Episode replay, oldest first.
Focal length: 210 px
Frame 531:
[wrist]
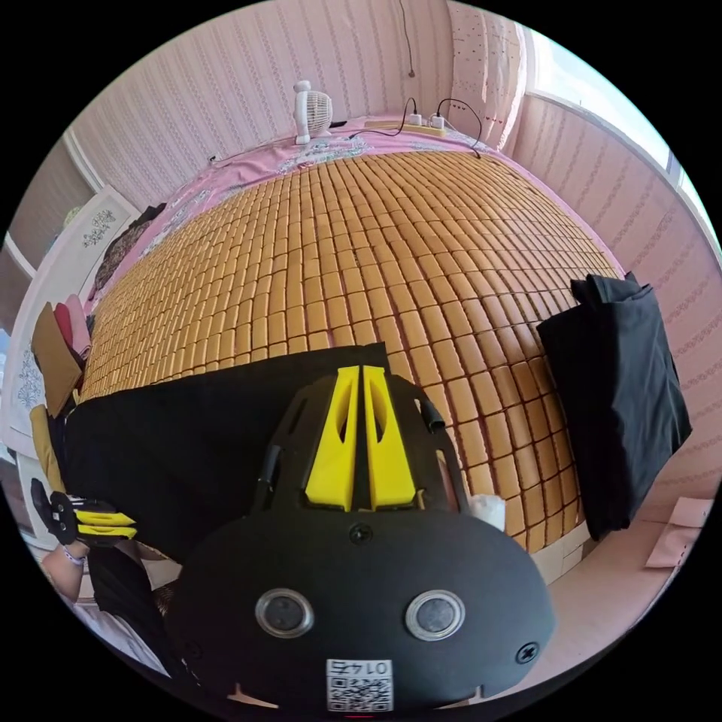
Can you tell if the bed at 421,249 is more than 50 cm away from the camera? nope
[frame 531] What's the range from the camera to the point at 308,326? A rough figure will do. 22 cm
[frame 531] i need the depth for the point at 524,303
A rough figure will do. 20 cm
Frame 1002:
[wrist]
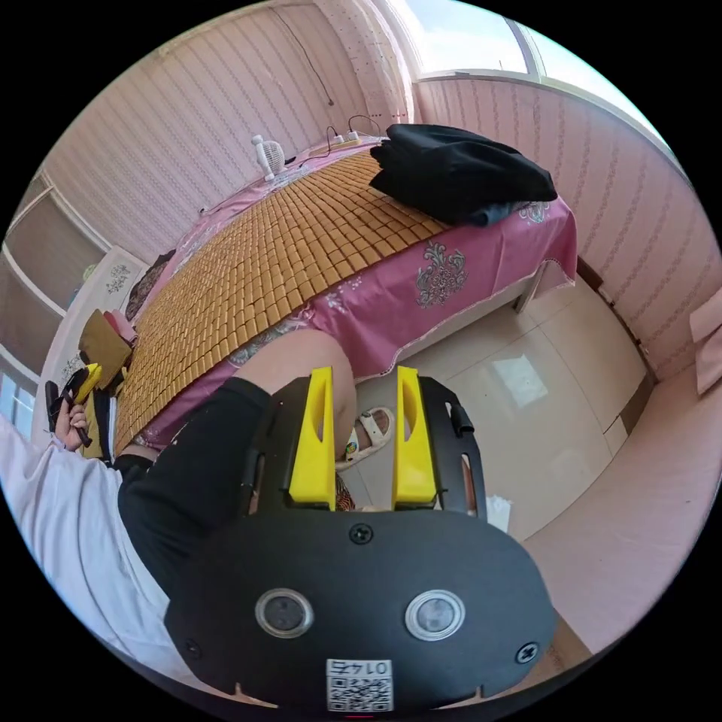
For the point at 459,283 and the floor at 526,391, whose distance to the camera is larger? the floor at 526,391
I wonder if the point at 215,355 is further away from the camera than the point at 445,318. nope
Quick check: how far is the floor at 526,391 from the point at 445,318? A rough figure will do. 44 cm
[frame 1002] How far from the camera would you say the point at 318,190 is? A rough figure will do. 53 cm
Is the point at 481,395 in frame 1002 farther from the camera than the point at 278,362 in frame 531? yep
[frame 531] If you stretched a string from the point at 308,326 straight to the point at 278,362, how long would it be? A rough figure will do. 5 cm
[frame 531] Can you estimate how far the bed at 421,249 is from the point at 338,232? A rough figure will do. 12 cm
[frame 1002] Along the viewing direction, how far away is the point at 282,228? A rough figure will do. 46 cm
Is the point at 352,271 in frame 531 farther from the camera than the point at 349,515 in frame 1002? yep
